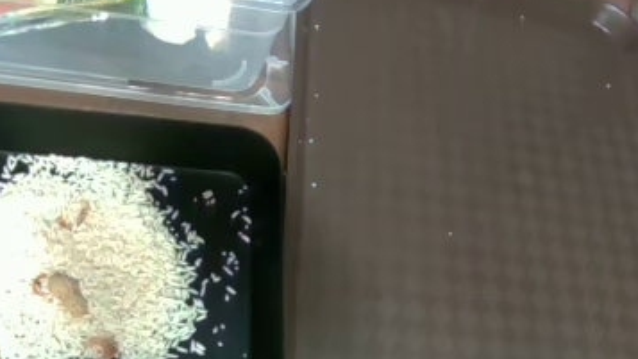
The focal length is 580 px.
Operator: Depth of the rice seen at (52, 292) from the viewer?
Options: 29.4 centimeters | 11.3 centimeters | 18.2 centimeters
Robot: 29.4 centimeters
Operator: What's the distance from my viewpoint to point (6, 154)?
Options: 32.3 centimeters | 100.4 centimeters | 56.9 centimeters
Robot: 32.3 centimeters
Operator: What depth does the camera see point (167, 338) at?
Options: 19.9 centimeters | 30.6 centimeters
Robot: 30.6 centimeters
